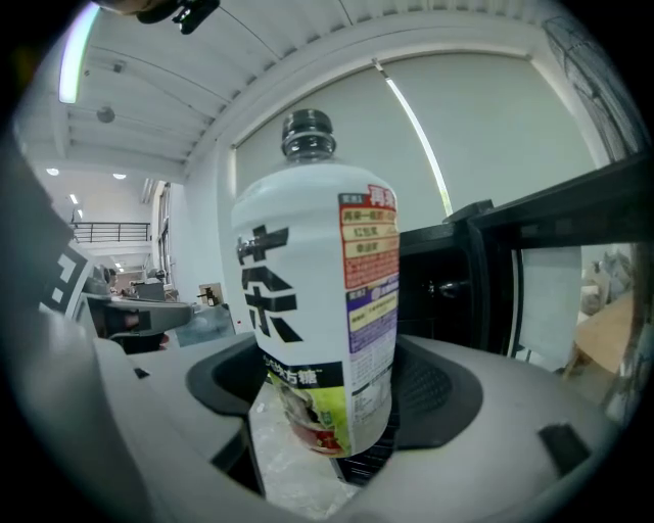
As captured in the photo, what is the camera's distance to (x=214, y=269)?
1392mm

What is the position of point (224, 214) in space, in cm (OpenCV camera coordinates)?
(-104.9, -44.8, 138.5)

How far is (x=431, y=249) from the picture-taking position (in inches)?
7.62

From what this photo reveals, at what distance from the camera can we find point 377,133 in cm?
84.4

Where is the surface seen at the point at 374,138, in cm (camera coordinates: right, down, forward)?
(32.3, -80.1, 85.9)

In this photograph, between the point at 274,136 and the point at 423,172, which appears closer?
the point at 423,172

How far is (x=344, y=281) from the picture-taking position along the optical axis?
0.049 meters

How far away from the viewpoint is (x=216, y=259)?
4.461 feet

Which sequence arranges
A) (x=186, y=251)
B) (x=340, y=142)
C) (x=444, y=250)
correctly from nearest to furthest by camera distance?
(x=444, y=250) → (x=340, y=142) → (x=186, y=251)

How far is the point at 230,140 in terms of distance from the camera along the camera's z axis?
1412 millimetres

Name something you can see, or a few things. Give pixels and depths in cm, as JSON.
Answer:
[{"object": "drink bottle", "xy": [320, 307], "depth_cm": 4.9}]

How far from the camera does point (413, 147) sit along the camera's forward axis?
764 millimetres

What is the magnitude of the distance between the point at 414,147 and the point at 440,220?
1.588ft

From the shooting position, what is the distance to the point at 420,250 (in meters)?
0.200

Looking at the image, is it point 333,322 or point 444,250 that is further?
point 444,250

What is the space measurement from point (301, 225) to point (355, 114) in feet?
4.482

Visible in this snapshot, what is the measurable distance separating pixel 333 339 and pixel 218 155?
213.9 cm

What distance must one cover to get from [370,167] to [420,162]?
1.032 ft
